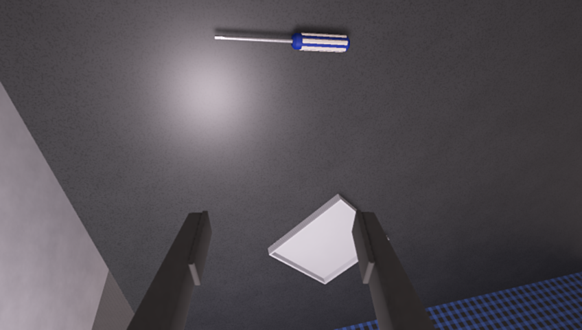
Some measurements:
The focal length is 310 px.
Input: With the point at (75, 152) as zero, what's the depth of the point at (99, 272)? No need to be exact. Answer in a sentence.
Output: The front-to-back separation from the point at (75, 152) back to the point at (99, 272) is 54 cm.
Input: what depth is the tray located at (320, 242) at
No need to be exact. Answer in a sentence.
Output: The tray located at (320, 242) has a depth from the camera of 59 cm.
Input: what depth is the screwdriver located at (303, 41) at
No need to be exact. Answer in a sentence.
Output: The distance from the camera to the screwdriver located at (303, 41) is 34 cm.
